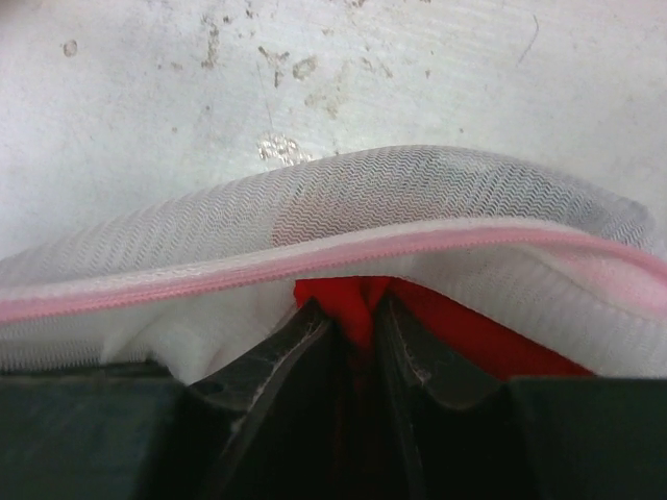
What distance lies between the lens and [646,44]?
15.1 centimetres

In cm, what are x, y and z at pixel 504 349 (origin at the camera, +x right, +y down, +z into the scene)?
(5.4, 3.1, 13.9)

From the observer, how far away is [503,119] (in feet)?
0.523

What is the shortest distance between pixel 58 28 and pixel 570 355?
0.771 feet

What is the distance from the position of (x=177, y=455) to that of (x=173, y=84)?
0.574 ft

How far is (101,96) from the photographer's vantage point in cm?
18.9

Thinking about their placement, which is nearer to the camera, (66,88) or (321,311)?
(321,311)

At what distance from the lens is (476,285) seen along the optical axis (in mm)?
141

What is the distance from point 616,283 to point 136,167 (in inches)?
7.12

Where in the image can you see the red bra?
(445, 333)

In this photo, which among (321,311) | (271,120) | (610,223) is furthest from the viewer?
(271,120)

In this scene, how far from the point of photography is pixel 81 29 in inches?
7.53

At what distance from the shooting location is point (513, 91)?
159 millimetres

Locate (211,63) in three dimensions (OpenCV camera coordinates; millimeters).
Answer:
(-48, -74, 180)

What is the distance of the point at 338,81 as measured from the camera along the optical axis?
171mm

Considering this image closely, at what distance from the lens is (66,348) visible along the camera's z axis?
126mm

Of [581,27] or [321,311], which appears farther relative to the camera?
[581,27]

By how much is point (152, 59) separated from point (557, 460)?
0.656 feet
